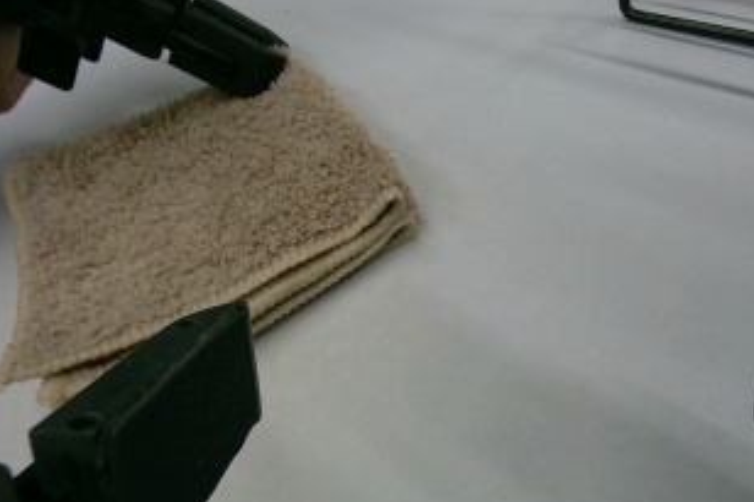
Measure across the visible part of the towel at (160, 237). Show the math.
Real span ≈ 13.1 cm
Edge pixels: (17, 293), (385, 152)
Apparent span = √((385 − 17)² + (293 − 152)²) = 394 px
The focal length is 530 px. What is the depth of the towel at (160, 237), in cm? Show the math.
Distance = focal length × real span / apparent span = 530 × 13.1 / 394 = 17.6 cm
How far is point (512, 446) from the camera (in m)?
0.130
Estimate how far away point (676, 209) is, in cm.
15.9
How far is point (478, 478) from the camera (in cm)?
12.8
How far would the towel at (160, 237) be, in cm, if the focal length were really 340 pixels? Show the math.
Distance = focal length × real span / apparent span = 340 × 13.1 / 394 = 11.3 cm
